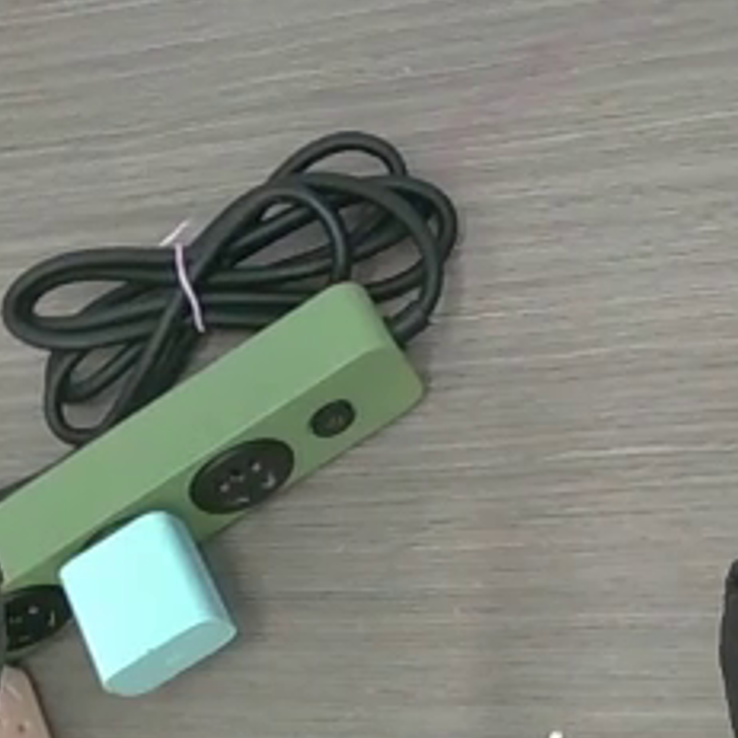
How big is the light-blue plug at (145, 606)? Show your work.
Real size ~ 4.9 cm
Opposite edges: (111, 533), (178, 675)
Size in pixels = sqrt((178 - 111)**2 + (675 - 533)**2) = 157 px
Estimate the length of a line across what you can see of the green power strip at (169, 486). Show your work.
Real size ~ 4.8 cm
Opposite edges: (127, 420), (203, 539)
Size in pixels = sqrt((203 - 127)**2 + (539 - 420)**2) = 141 px
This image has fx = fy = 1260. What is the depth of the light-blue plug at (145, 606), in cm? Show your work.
Distance from the camera = focal length * real size / size in pixels = 1260 * 4.9 / 157 = 39.3 cm
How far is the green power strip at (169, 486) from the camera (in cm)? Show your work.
Distance from the camera = focal length * real size / size in pixels = 1260 * 4.8 / 141 = 42.9 cm
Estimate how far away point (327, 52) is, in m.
0.487
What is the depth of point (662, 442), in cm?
39.8
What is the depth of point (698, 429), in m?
0.396
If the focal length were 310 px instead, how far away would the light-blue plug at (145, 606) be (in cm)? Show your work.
Distance from the camera = focal length * real size / size in pixels = 310 * 4.9 / 157 = 9.7 cm
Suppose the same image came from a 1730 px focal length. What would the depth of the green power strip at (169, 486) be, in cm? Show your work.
Distance from the camera = focal length * real size / size in pixels = 1730 * 4.8 / 141 = 58.9 cm
